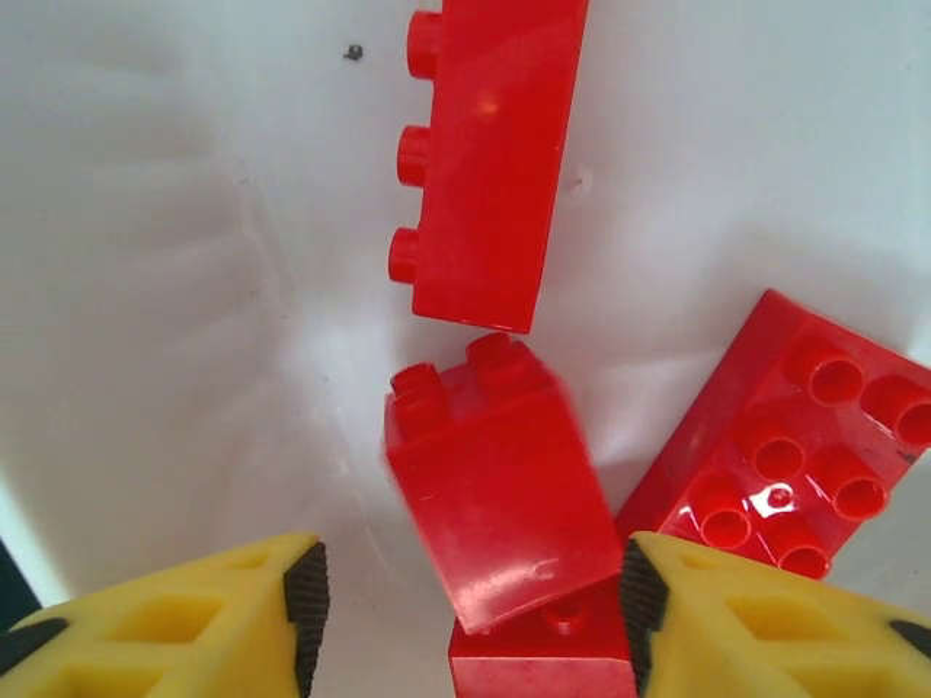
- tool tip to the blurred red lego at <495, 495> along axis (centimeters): 0.9
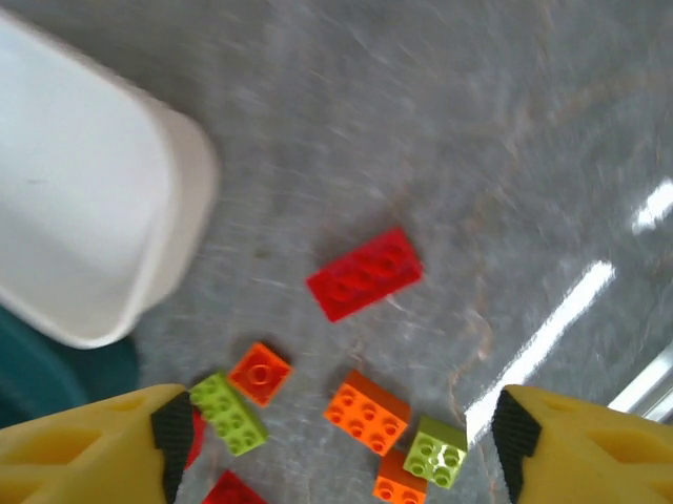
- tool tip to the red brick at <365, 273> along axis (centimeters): 14.2
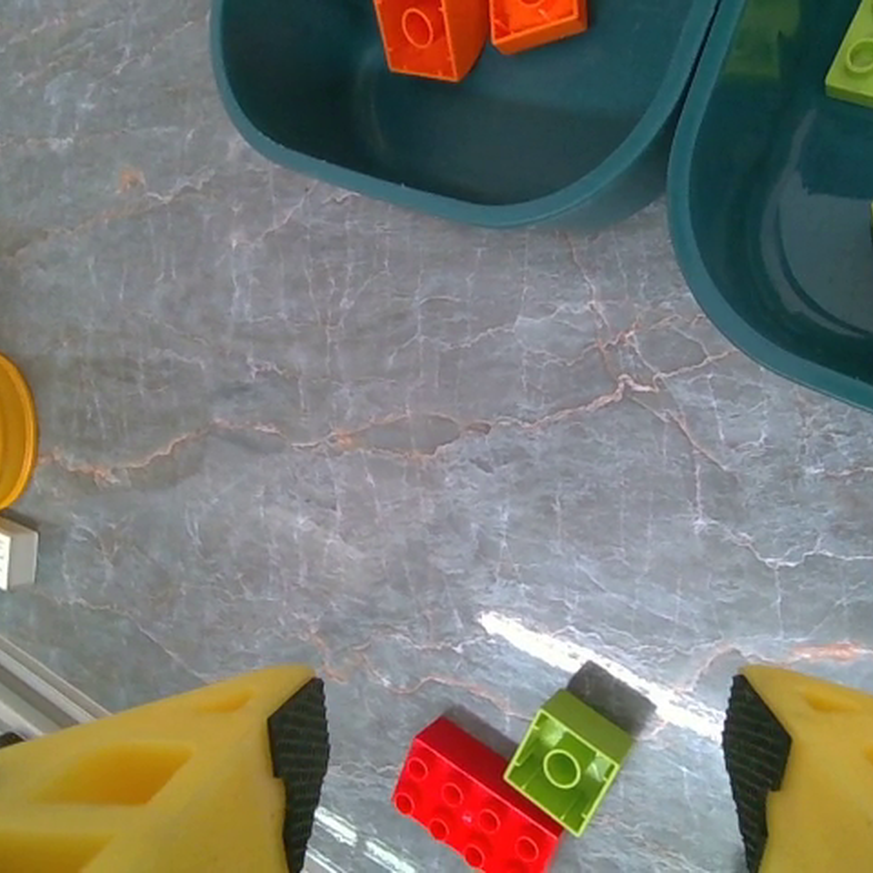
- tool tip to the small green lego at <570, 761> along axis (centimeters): 9.9
